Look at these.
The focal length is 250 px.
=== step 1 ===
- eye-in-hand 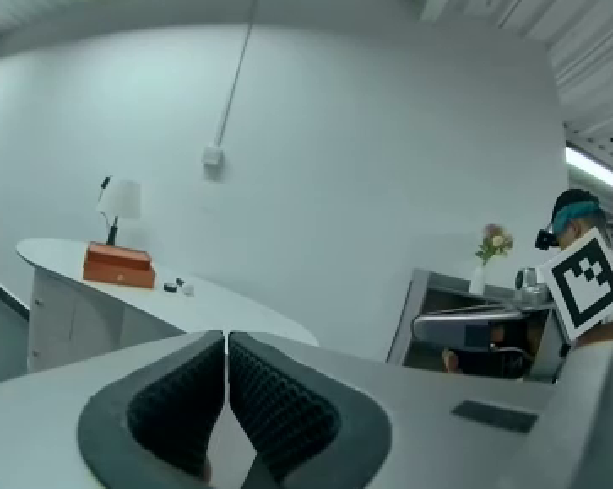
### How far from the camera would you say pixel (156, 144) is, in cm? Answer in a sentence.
As far as I can tell, pixel (156, 144) is 111.3 cm from the camera.

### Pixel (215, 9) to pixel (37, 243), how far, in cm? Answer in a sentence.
The estimated distance from pixel (37, 243) to pixel (215, 9) is 168.5 cm.

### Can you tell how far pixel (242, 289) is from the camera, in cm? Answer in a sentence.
The image puts pixel (242, 289) at a depth of 114.6 cm.

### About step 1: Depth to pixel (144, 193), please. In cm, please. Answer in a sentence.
Along the camera's viewing axis, pixel (144, 193) is 111.2 cm out.

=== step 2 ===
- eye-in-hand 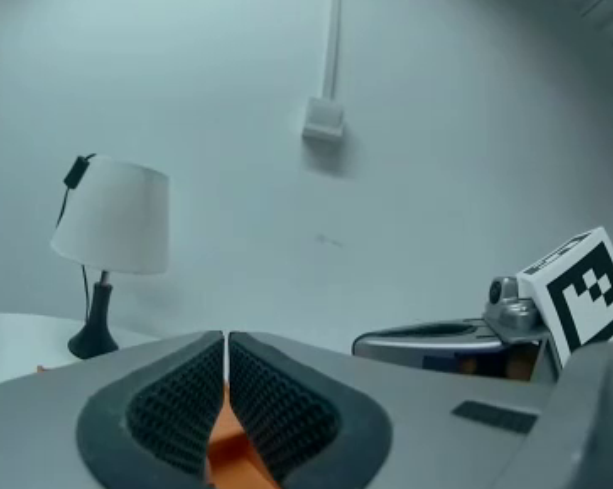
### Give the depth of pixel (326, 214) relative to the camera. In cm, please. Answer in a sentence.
Along the camera's viewing axis, pixel (326, 214) is 59.5 cm out.

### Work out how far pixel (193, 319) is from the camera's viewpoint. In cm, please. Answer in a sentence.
The camera depth at pixel (193, 319) is 54.6 cm.

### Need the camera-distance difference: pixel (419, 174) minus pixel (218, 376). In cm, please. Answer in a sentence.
The camera's distance to pixel (419, 174) is greater than its distance to pixel (218, 376) by 53.3 cm.

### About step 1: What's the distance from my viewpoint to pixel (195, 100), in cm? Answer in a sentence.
From where the picture was taken, pixel (195, 100) is about 112.4 cm away.

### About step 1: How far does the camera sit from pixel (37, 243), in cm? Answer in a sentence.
Measured from the camera, pixel (37, 243) is 65.3 cm away.

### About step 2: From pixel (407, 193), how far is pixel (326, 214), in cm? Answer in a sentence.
As the crow flies, pixel (407, 193) to pixel (326, 214) is 21.2 cm.

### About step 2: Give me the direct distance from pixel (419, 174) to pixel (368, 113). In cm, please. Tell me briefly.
Straight-line distance, pixel (419, 174) to pixel (368, 113): 19.5 cm.

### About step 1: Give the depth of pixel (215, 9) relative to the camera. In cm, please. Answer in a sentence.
The range from the camera to pixel (215, 9) is 112.5 cm.

